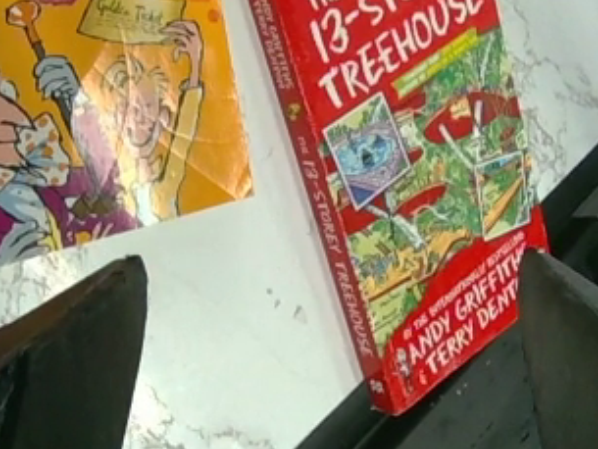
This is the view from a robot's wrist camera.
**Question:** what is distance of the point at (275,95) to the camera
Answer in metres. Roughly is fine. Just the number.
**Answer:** 0.32

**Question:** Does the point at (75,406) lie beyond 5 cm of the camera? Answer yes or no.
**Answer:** yes

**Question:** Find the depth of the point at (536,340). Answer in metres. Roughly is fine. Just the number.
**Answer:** 0.13

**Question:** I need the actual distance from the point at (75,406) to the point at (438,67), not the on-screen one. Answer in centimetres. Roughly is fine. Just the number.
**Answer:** 27

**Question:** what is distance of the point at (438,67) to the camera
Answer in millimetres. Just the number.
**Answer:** 349

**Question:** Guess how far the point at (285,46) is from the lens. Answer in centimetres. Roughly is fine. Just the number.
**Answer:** 30

